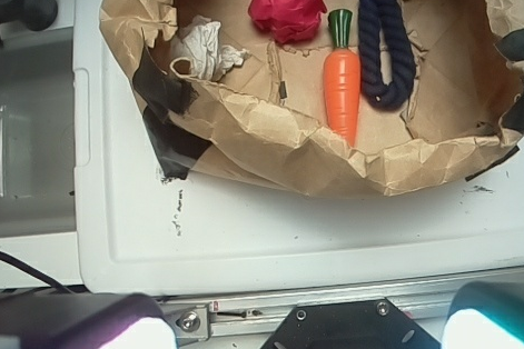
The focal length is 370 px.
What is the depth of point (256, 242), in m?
0.285
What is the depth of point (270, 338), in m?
0.256
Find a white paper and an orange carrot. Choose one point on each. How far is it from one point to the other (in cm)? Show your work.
White paper: at (206, 50), depth ~ 25.7 cm
Orange carrot: at (342, 92), depth ~ 27.5 cm
Gap across the image ~ 10.1 cm
Depth gap = 27.5 - 25.7 = 1.8 cm
Straight-line distance = sqrt(gap across the image**2 + depth gap**2) = sqrt(10.1**2 + 1.8**2) = 10.3 cm
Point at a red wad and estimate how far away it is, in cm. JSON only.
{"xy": [287, 1], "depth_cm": 25.8}
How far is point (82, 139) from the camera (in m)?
0.296
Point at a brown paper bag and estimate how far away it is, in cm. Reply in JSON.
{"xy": [293, 143], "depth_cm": 17.8}
